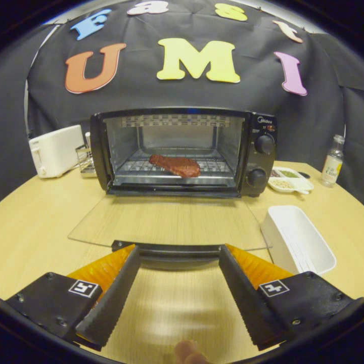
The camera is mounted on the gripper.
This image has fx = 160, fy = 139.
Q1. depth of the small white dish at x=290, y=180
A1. 37.9 centimeters

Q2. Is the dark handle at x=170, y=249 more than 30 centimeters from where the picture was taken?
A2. No

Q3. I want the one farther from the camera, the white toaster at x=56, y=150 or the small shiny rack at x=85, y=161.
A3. The small shiny rack

